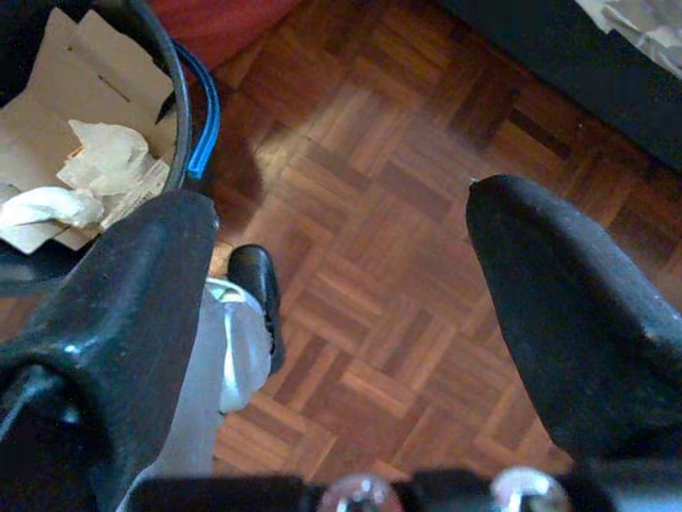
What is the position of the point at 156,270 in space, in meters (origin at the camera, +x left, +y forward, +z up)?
(0.028, 0.066, -0.002)

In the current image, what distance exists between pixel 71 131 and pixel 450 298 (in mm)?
555

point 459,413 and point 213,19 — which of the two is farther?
point 459,413

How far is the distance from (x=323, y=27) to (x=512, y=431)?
0.696 meters

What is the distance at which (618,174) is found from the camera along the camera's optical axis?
2.268 ft

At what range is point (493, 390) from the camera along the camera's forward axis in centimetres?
69.3

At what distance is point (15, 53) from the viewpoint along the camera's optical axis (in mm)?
454

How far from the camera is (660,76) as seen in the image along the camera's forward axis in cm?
56.3

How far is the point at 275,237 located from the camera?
65.2 cm

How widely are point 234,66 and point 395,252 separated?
0.364m

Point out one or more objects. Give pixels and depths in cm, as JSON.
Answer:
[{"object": "parquet floor", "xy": [427, 268], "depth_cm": 67.4}]

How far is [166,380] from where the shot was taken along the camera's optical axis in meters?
0.071

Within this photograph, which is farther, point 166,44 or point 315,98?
point 315,98

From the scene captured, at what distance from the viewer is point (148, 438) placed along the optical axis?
6.8 centimetres

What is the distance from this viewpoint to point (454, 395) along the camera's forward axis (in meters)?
0.690

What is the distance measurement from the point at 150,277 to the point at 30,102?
1.791 ft

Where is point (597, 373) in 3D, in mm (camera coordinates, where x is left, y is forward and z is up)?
(-37, 62, -17)

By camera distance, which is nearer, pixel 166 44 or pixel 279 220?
pixel 166 44
